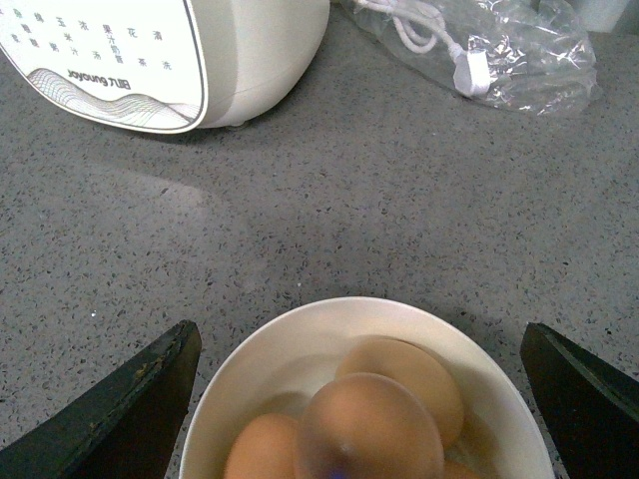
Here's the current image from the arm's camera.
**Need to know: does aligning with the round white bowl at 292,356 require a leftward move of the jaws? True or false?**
true

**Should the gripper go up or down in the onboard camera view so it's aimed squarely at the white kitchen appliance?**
up

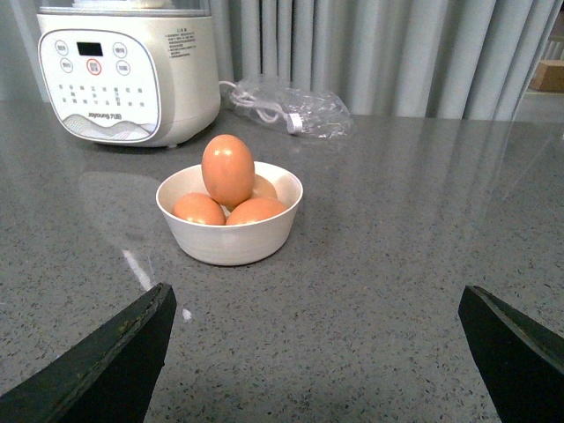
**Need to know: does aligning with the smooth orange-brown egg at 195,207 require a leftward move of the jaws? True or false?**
true

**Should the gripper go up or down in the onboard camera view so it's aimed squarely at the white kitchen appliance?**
up

